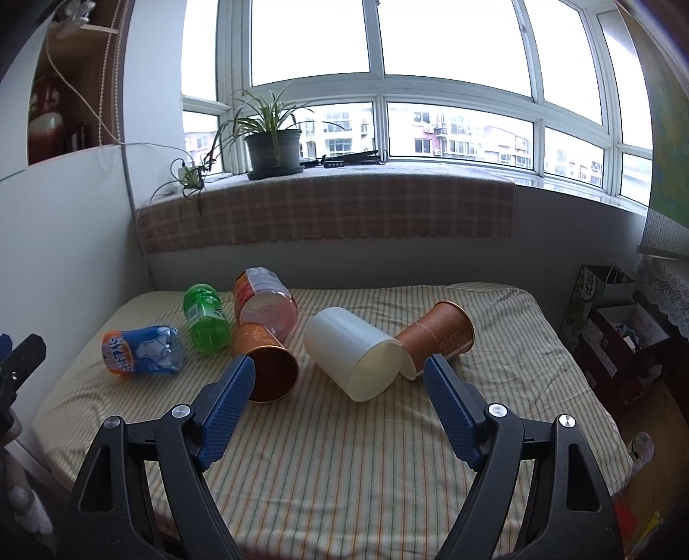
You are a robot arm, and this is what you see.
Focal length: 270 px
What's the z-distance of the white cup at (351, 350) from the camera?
Looks like 233 millimeters.

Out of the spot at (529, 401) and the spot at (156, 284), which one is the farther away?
I think the spot at (156, 284).

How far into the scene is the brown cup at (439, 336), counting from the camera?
259 millimeters, roughly.

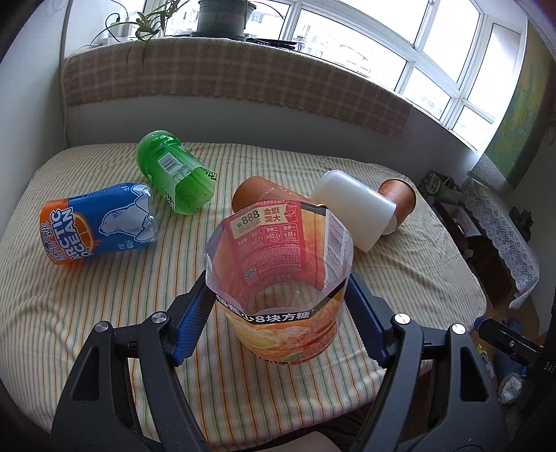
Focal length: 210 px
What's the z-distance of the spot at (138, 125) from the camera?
Looks like 365 millimeters.

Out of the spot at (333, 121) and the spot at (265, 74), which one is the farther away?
I think the spot at (333, 121).

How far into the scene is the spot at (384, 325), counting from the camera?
69 millimeters, roughly.

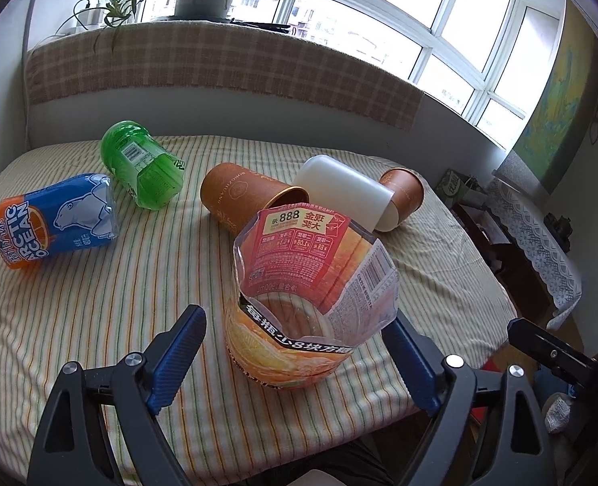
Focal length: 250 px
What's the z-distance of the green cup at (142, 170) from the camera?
Looks like 176 millimeters.

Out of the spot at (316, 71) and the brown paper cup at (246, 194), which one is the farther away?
I think the spot at (316, 71).

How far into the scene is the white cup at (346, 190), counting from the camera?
227 millimeters, roughly.

